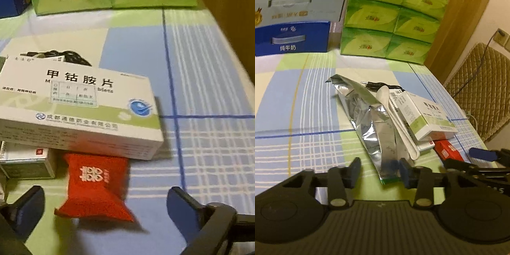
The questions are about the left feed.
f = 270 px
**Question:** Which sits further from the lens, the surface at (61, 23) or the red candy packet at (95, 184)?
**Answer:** The surface at (61, 23)

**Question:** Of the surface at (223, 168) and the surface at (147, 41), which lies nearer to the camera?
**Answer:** The surface at (223, 168)

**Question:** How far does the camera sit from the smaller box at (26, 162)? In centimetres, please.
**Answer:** 18 centimeters

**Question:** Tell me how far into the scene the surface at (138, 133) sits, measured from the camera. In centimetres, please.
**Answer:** 18 centimeters

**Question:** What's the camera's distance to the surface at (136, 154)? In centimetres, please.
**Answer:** 19 centimeters

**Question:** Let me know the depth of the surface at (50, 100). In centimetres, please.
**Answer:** 18 centimeters

